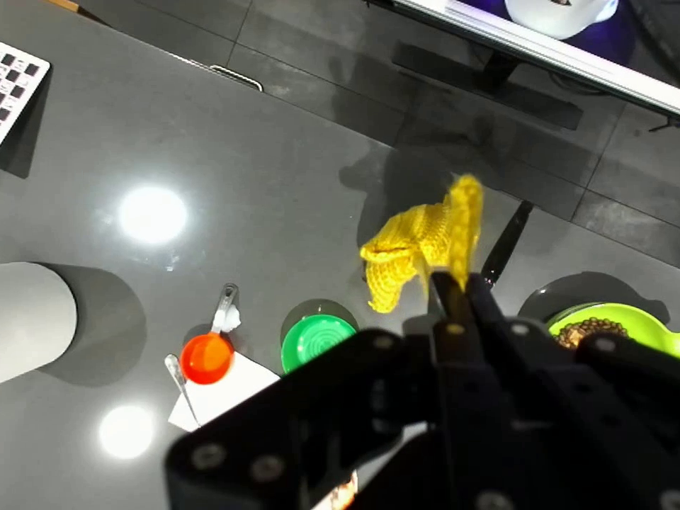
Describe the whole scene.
A black robotic gripper is over a grey tabletop, with a yellow cloth at its tip. Around it are a green bowl, an orange cup-like item on a white napkin, a lime green pan holding small brown pieces, and a white cylinder. Bright light reflects off the table, and a dark tiled floor is visible beyond its edge.
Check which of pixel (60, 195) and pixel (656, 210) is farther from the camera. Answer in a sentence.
The farther one is pixel (656, 210).
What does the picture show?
A black gripper with a yellow cloth at its tip above a grey table with colorful kitchen items on it.
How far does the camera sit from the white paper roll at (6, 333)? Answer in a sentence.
It's 26.8 inches away.
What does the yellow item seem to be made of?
Knitted or woven fabric
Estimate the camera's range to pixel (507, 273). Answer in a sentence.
I'd say 29.3 inches.
